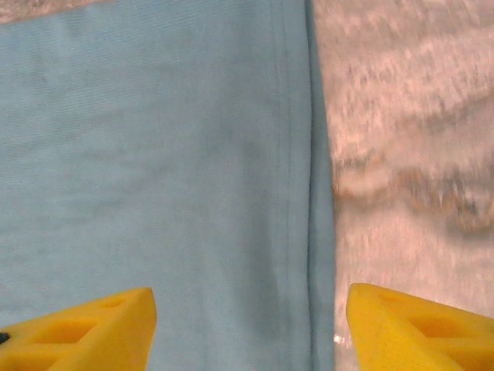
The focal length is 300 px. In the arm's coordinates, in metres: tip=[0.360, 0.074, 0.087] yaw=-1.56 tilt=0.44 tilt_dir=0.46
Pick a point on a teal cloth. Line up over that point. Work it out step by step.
Teal cloth: pixel (165, 154)
Where the gripper would land: (277, 243)
Offset right in the picture ≈ -0.064 m
Offset up in the picture ≈ 0.051 m
Picture right, in the arm's axes = (cos(yaw), sin(yaw)) = (cos(-1.56), sin(-1.56)) = (0.011, -1.000)
Picture up, in the arm's axes = (-sin(yaw), cos(yaw)) = (1.000, 0.011)
Move = offset right × picture right + offset up × picture up = -0.064 × (0.011, -1.000) + 0.051 × (1.000, 0.011) = (0.050, 0.065) m
Goal = tip + move = (0.360, 0.074) + (0.050, 0.065) = (0.410, 0.139) m
Length of the move = √(0.050² + 0.065²) = 0.082 m
Lined up before moving (within 0.02 m)? 0.082 ≥ 0.02, so no
